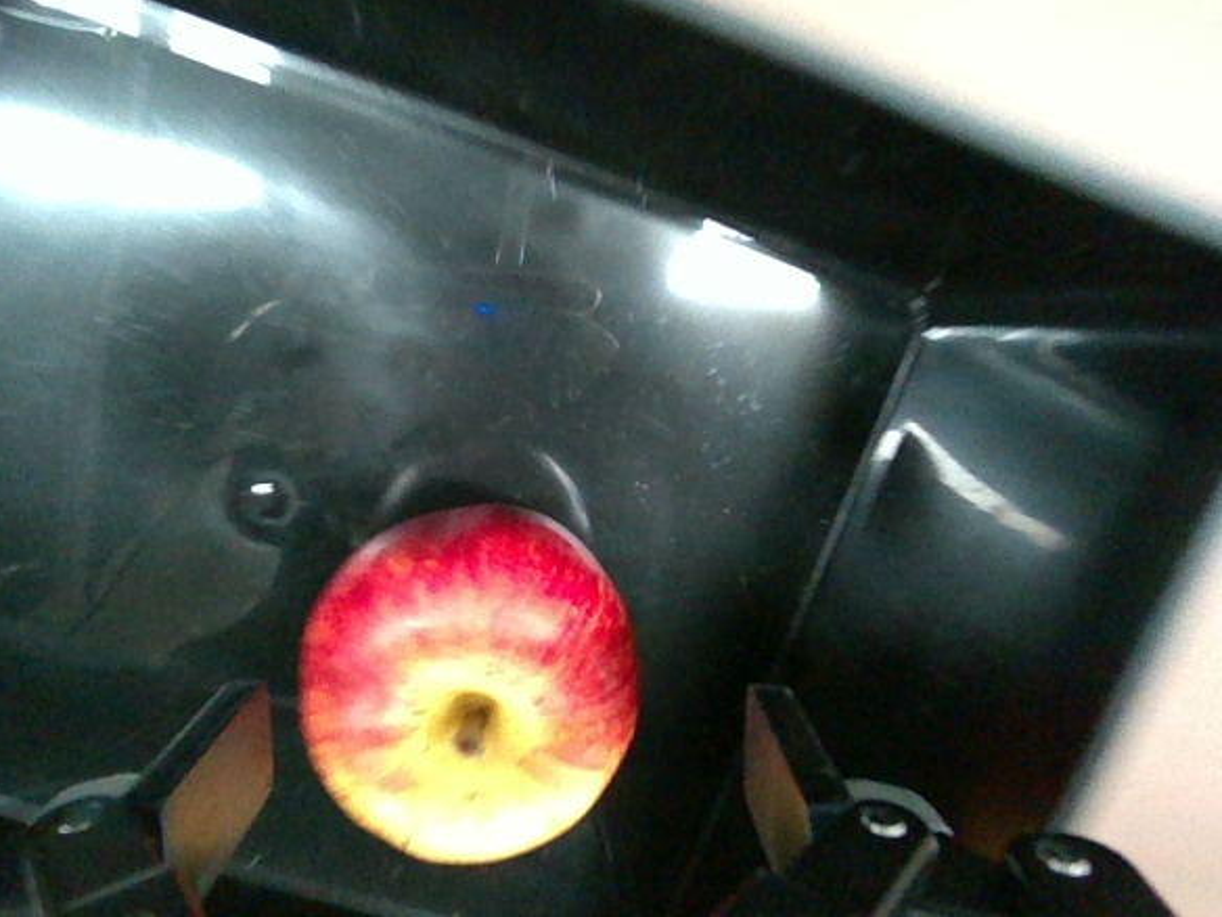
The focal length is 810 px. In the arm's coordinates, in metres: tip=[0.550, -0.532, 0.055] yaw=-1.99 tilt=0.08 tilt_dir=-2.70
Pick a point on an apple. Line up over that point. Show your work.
Apple: pixel (471, 683)
Going straight down, the gripper lands at: (508, 730)
Gap right in the picture ≈ -0.007 m
Gap up in the picture ≈ 0.015 m
Picture right, in the arm's axes = (cos(yaw), sin(yaw)) = (cos(-1.99), sin(-1.99)) = (-0.407, -0.913)
Picture up, in the arm's axes = (-sin(yaw), cos(yaw)) = (0.913, -0.407)
Move = gap right × picture right + gap up × picture up = -0.007 × (-0.407, -0.913) + 0.015 × (0.913, -0.407) = (0.017, 0.000) m
Target = tip + move = (0.550, -0.532) + (0.017, 0.000) = (0.567, -0.532) m
Length of the move = √(0.017² + 0.000²) = 0.017 m
Lined up to begin with (within 0.02 m)? 0.017 < 0.02, so yes
